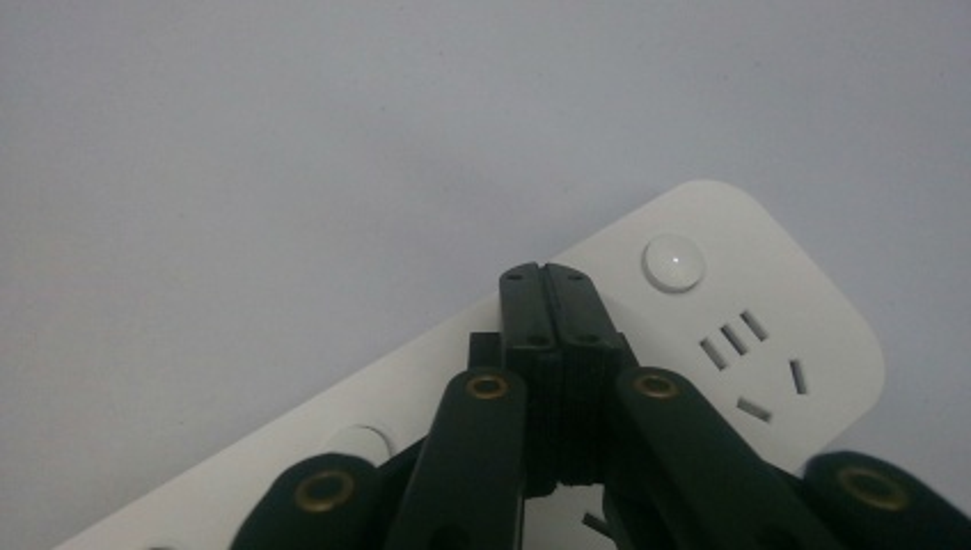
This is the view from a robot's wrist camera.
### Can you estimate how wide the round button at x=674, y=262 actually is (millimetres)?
roughly 15 mm

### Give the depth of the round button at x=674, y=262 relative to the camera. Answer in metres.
roughly 0.116 m

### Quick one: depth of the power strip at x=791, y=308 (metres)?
roughly 0.114 m

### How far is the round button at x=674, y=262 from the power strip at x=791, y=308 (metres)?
roughly 0.028 m

